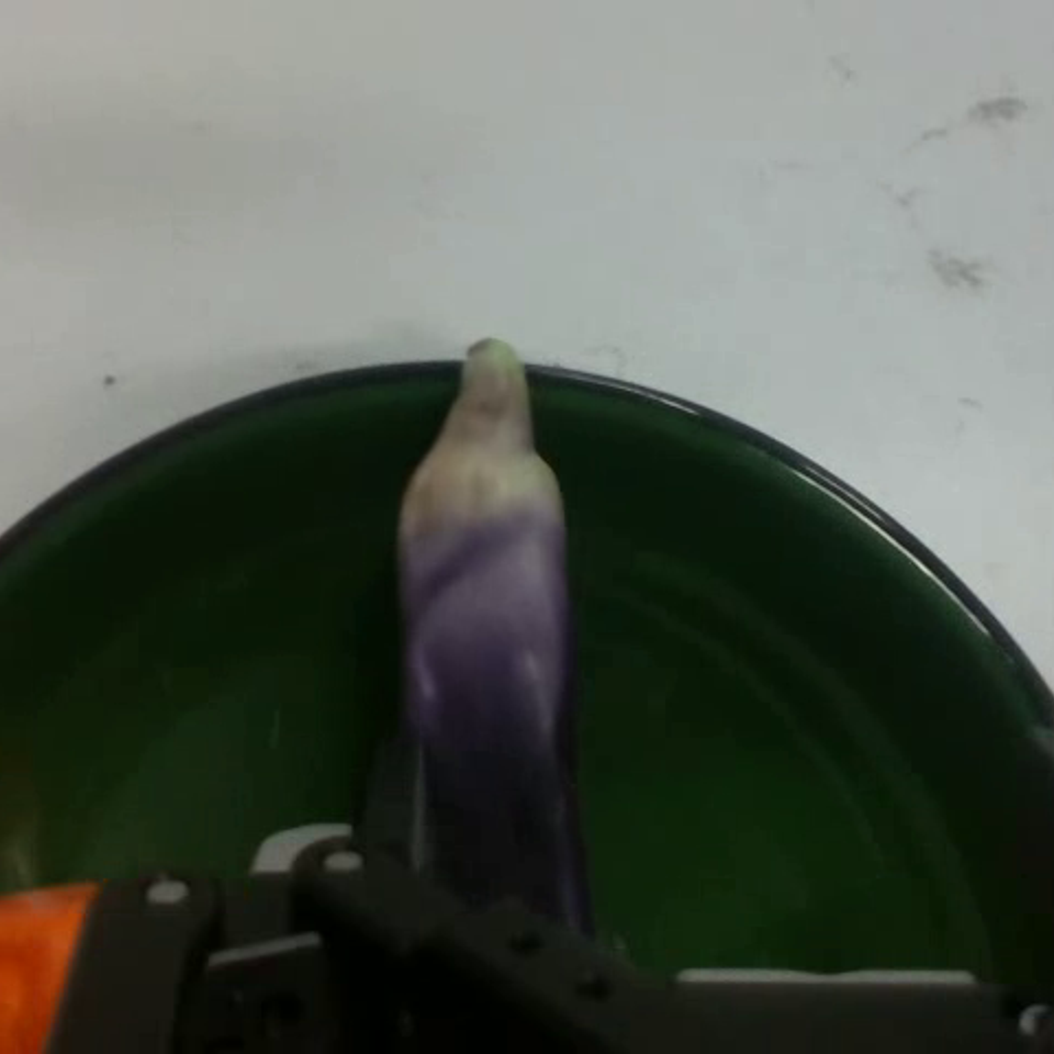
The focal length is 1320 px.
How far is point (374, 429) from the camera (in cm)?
23.8
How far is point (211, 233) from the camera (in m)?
0.274
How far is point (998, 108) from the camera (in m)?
0.279
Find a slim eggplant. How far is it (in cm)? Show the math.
Location: (490, 624)
Edge pixels: (407, 640), (567, 631)
Size in the image = sqrt((567 - 407)**2 + (640 - 631)**2) = 160 px
True size ~ 2.5 cm
Distance = focal length * true size / size in the image = 1320 * 2.5 / 160 = 20.6 cm
